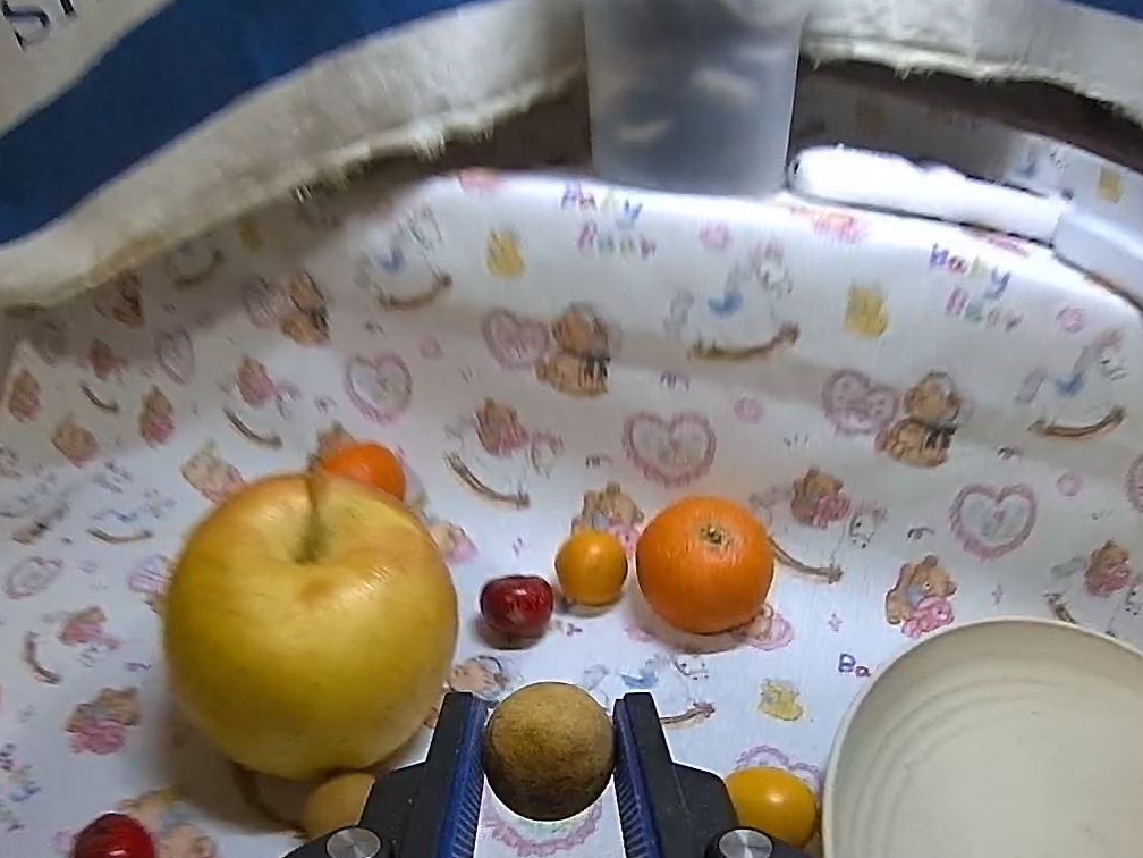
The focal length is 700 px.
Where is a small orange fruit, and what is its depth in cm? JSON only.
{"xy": [591, 565], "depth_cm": 25.4}
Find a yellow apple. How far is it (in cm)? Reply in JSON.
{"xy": [311, 620], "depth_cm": 16.0}
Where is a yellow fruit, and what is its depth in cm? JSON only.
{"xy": [772, 804], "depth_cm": 16.5}
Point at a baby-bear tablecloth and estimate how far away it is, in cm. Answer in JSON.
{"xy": [946, 449], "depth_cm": 22.5}
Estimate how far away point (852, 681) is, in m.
0.231
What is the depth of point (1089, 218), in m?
0.193
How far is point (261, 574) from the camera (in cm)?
16.7
